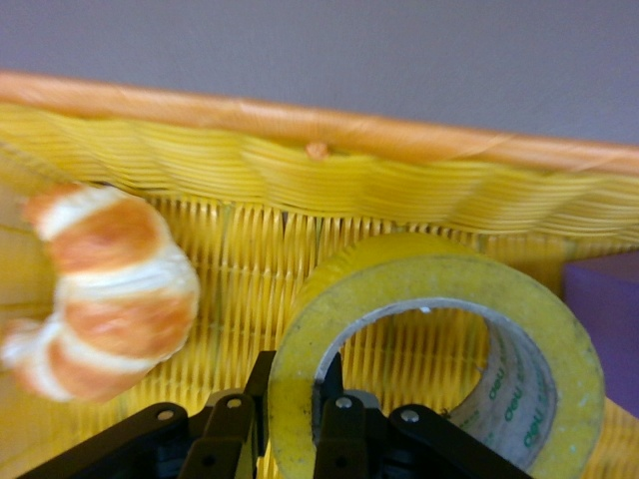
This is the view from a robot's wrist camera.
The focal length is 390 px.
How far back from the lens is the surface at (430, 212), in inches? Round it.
7

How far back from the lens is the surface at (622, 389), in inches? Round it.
7

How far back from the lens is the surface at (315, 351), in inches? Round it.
5

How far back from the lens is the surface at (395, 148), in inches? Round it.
5

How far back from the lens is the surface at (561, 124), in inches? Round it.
8

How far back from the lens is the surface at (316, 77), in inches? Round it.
8

